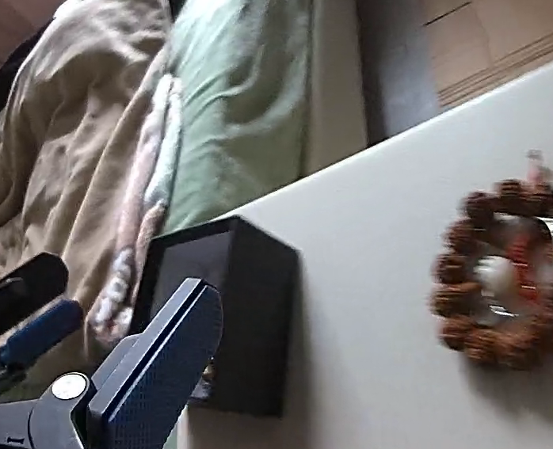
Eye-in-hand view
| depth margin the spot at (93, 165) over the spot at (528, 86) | 31.4 centimeters |
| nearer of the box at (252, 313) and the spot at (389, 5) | the box at (252, 313) |
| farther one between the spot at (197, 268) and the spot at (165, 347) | the spot at (197, 268) |
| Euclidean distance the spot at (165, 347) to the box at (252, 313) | 19.8 centimeters |
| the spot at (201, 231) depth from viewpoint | 33.3 centimeters |
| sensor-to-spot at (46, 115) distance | 67.3 centimeters |
